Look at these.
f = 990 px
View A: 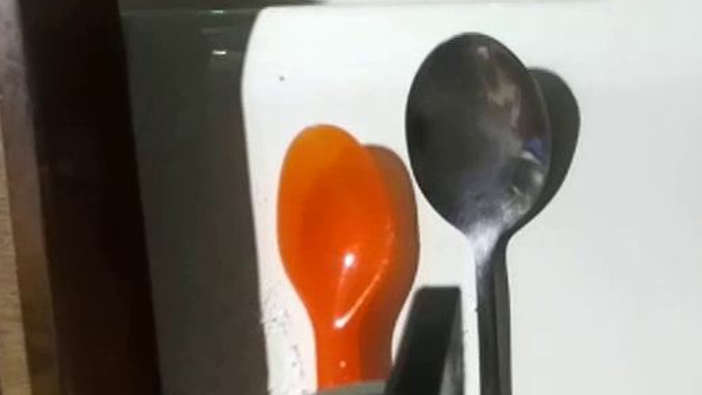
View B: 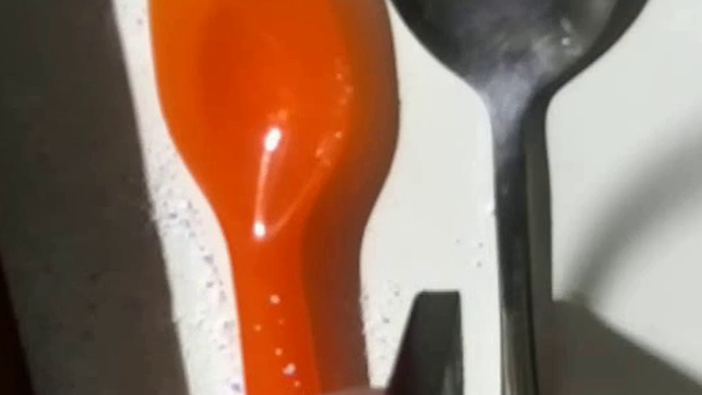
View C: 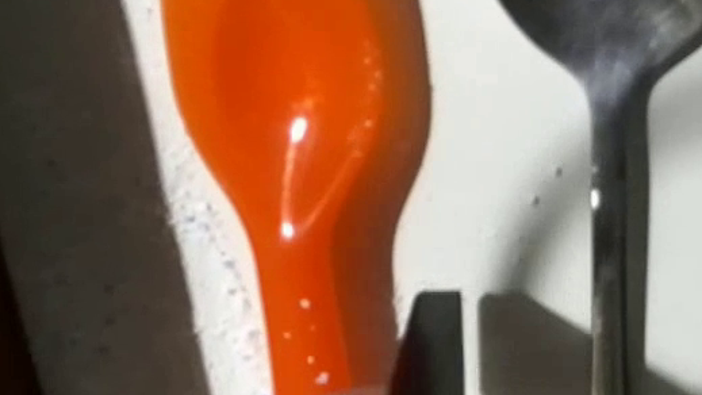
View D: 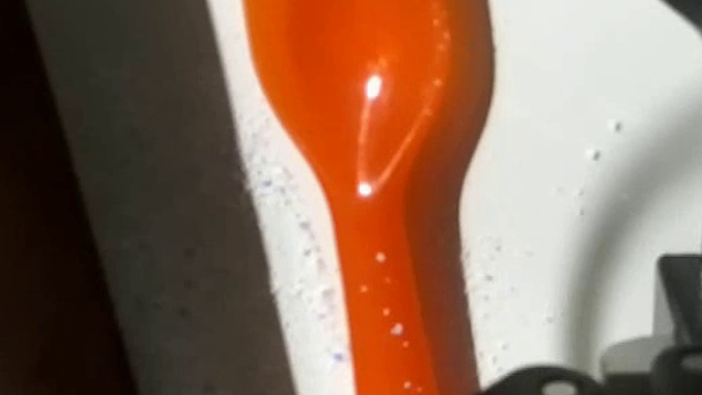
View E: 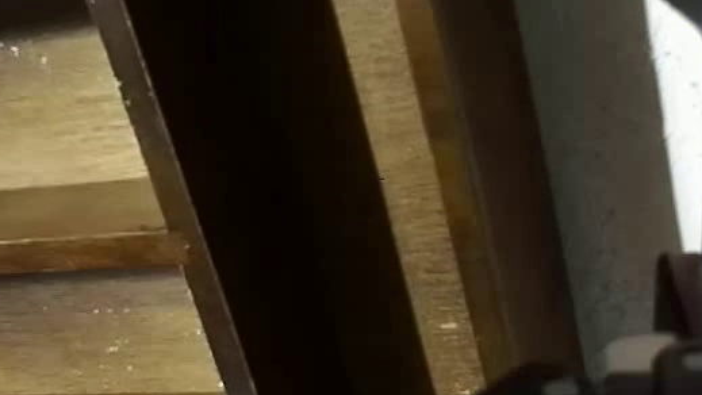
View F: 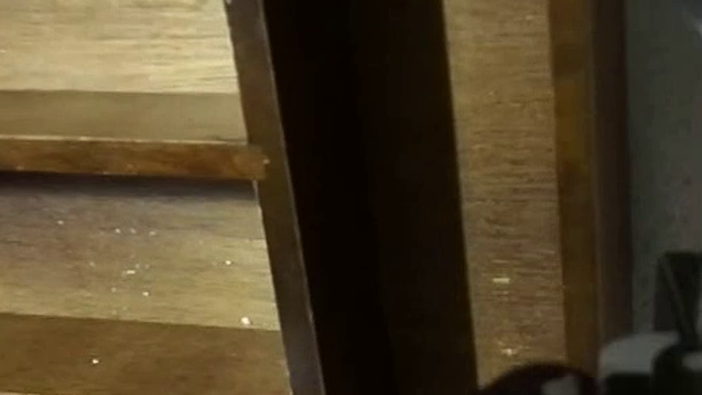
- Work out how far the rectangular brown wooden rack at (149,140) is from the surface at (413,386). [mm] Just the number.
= 104
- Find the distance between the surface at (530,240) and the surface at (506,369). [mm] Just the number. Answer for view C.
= 25
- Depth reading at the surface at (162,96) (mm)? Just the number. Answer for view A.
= 300
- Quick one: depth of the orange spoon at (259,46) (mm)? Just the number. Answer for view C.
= 156
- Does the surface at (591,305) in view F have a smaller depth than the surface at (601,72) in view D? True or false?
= false
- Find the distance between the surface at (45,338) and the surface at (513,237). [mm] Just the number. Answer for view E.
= 178
